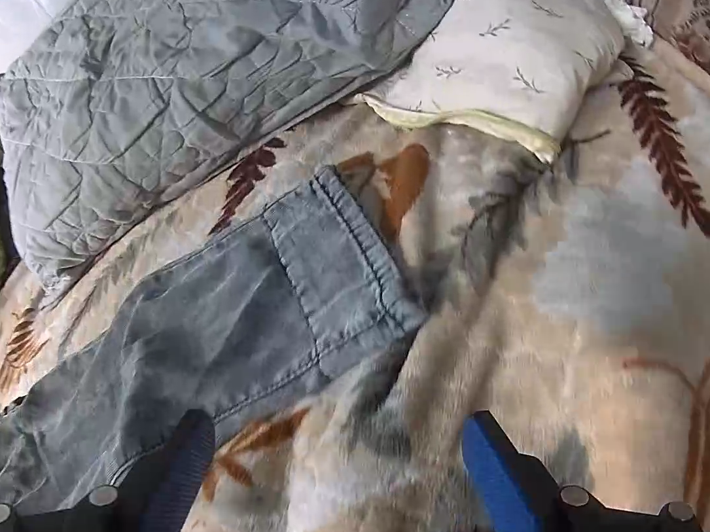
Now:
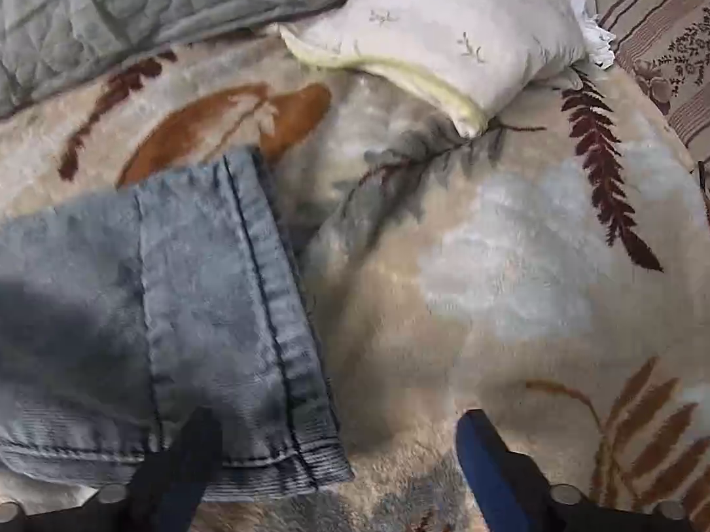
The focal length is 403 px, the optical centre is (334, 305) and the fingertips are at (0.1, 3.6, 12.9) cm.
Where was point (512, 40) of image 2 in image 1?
[557, 62]
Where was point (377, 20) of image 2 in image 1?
[443, 75]
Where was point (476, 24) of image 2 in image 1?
[524, 57]
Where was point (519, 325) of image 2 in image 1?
[614, 318]
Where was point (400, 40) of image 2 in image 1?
[468, 89]
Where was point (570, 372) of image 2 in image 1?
[660, 348]
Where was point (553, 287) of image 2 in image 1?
[638, 279]
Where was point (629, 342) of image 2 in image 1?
out of view
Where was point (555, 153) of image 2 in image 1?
[623, 153]
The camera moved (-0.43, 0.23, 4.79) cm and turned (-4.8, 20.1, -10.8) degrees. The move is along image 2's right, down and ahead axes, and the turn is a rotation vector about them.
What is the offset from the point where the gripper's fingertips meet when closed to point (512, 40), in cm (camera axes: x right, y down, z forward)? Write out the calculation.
Same point in image 1: (557, 62)
Lens distortion: too large to triangulate
Depth by eye ≈ 18.8 cm
Right of the camera ≈ 10.8 cm
Down from the camera ≈ -16.1 cm
Offset = (right, down, depth) - fingertips = (10.8, -16.1, 18.8) - (0.1, 3.6, 12.9) = (10.7, -19.7, 5.9) cm
Between the fingers? no
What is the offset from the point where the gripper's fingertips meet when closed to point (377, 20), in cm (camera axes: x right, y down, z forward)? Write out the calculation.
Same point in image 1: (443, 75)
Lens distortion: too large to triangulate
Depth by eye ≈ 22.1 cm
Right of the camera ≈ 2.9 cm
Down from the camera ≈ -19.2 cm
Offset = (right, down, depth) - fingertips = (2.9, -19.2, 22.1) - (0.1, 3.6, 12.9) = (2.8, -22.8, 9.2) cm
Between the fingers? no
